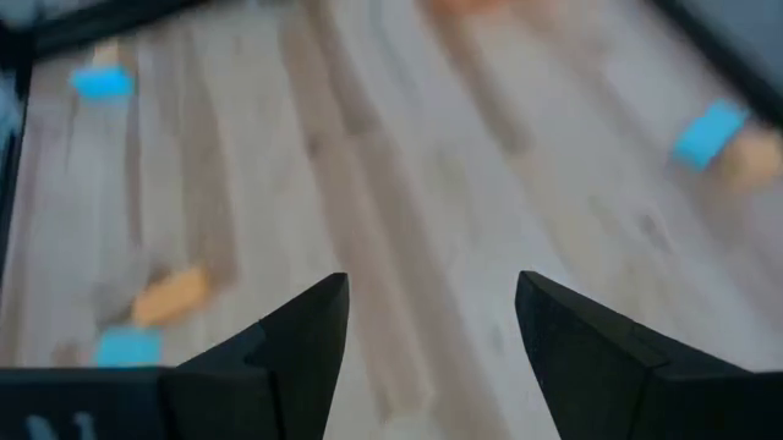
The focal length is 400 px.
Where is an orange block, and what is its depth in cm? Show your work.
Location: (175, 295)
Endpoints: (132, 317), (207, 280)
Size in the image = √((207 − 132)² + (317 − 280)²) = 84 px
Physical size ≈ 6.9 cm
Depth = focal length × physical size ÷ size in the image = 400 × 6.9 ÷ 84 = 32.9 cm
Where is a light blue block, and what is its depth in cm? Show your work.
Location: (716, 127)
Endpoints: (683, 162), (735, 106)
Size in the image = √((735 − 683)² + (162 − 106)²) = 76 px
Physical size ≈ 6.7 cm
Depth = focal length × physical size ÷ size in the image = 400 × 6.7 ÷ 76 = 35.3 cm
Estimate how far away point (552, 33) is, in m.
0.43
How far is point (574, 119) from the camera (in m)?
0.38
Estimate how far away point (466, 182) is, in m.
0.37
